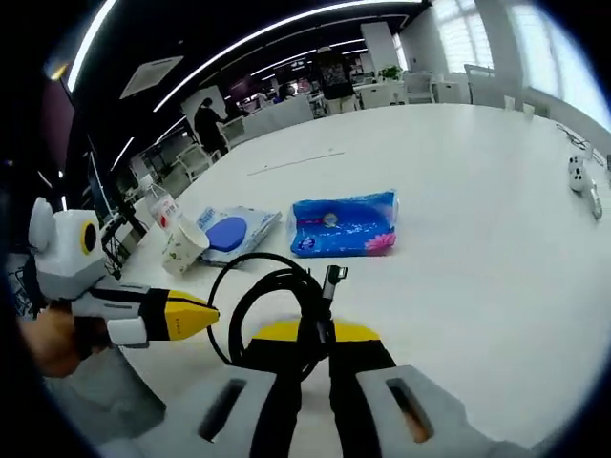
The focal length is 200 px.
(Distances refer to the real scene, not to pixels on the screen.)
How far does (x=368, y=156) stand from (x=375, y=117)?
404mm

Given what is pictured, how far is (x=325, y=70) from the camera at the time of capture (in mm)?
1798

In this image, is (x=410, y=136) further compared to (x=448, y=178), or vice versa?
(x=410, y=136)

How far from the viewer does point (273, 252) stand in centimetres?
27.4

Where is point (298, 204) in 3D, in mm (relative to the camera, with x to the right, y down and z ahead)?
(-21, -35, 253)

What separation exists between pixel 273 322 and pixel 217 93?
6.077 metres

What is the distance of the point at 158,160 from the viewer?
3900 millimetres

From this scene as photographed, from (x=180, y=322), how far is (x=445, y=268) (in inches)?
9.66

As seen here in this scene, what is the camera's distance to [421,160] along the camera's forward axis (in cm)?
33.8

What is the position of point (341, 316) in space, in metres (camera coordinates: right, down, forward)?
(0.025, 0.079, 0.177)

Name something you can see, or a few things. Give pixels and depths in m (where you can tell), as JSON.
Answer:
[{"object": "wipes pack", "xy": [234, 232], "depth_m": 0.323}, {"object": "blue tissue pack", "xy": [344, 227], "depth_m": 0.251}, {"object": "water bottle", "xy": [164, 212]}, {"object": "cable", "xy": [272, 296]}, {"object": "tilted paper cup", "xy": [181, 250], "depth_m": 0.268}]

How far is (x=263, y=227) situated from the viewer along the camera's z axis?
289 mm

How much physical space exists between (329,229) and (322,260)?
43 mm

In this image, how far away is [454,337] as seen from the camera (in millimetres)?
122

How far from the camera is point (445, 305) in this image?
5.74 inches

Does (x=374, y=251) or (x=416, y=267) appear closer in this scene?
(x=416, y=267)

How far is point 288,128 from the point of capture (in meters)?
0.992

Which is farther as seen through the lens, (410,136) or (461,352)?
(410,136)
